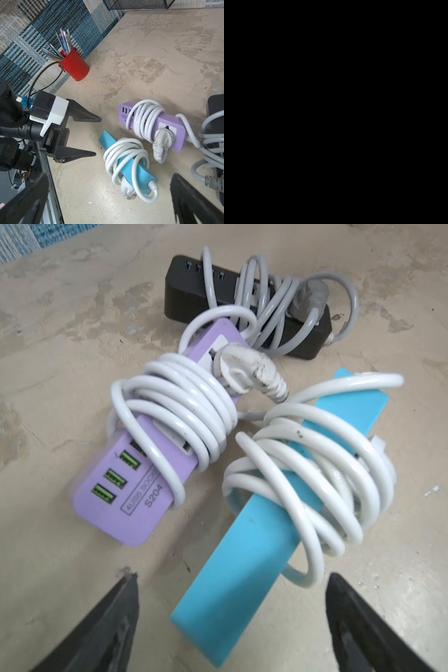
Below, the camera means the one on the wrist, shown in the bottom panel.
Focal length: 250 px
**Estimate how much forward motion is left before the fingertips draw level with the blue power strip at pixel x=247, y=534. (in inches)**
The blue power strip at pixel x=247, y=534: 1.0 inches.

